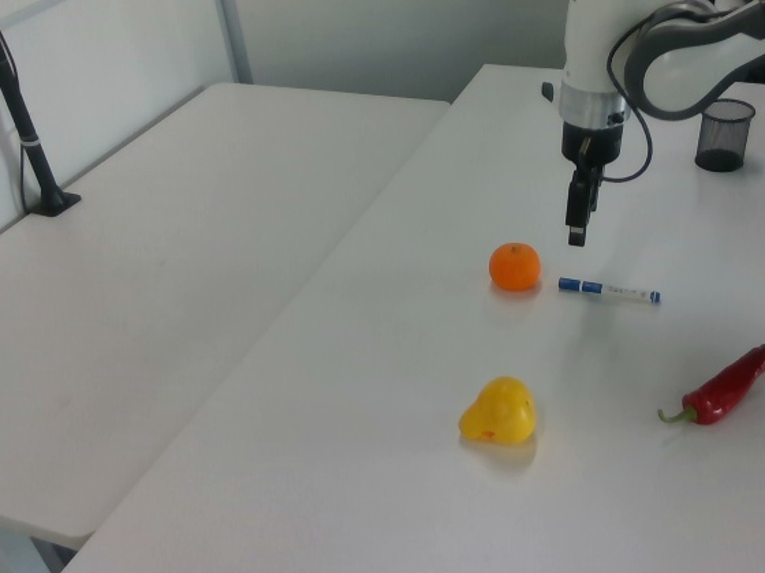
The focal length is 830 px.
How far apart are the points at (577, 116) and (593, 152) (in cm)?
5.3
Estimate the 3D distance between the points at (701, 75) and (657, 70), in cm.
4.4
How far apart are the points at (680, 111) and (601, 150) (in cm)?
16.1
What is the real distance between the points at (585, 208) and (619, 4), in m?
0.246
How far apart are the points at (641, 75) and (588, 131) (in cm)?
18.0
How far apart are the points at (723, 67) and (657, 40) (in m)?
0.072
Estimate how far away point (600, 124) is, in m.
0.999
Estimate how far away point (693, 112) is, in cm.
88.4
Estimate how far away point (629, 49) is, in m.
0.949
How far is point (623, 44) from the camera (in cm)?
94.0
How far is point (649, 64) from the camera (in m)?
0.859
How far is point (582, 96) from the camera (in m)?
0.983
